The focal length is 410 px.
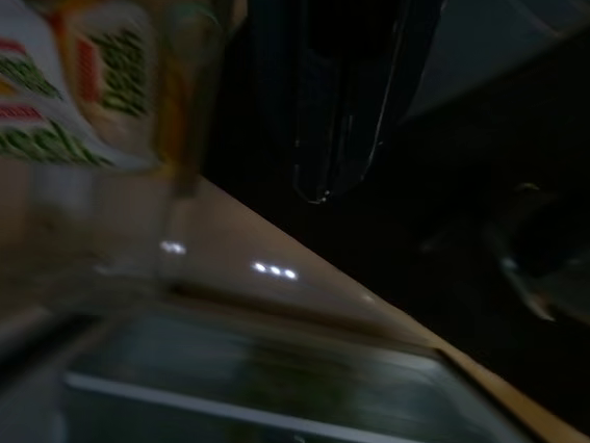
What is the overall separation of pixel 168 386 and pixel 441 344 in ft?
1.62

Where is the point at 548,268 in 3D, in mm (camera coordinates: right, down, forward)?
(216, 40, 345)

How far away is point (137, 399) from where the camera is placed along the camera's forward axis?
0.46 meters

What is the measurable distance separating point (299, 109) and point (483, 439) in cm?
56.7

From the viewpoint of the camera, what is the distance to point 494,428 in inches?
19.10

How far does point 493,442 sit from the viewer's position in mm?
472

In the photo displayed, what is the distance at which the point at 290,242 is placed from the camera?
72.4cm

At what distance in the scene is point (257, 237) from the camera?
0.72 meters

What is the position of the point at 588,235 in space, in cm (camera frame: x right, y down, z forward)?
(22.8, 1.1, 31.6)

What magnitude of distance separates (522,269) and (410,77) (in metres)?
0.38

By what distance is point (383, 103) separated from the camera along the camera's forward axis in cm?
7.2

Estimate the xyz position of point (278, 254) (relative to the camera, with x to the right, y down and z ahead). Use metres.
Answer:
(-0.029, 0.059, 0.728)

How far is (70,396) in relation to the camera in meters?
0.44

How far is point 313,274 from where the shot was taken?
2.405 ft

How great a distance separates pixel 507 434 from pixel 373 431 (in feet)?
0.51

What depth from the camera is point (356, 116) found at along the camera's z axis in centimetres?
7.4
